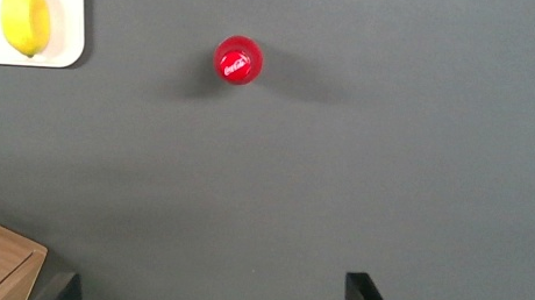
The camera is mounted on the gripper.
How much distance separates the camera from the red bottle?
436 millimetres
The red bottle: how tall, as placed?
137 millimetres
